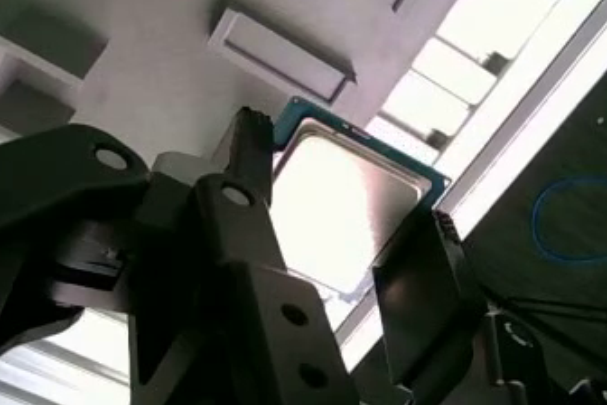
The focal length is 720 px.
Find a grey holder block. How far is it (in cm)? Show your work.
Pixel: (244, 40)
Endpoints: (218, 26), (339, 97)
Size in pixels = sqrt((339 - 218)^2 + (97 - 26)^2) = 140 px
True size: about 5.5 cm
Distance = focal length * true size / size in pixels = 720 * 5.5 / 140 = 28.3 cm
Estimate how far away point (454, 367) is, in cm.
12.3
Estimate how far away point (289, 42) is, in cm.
27.4
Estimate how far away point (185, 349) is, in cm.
9.7
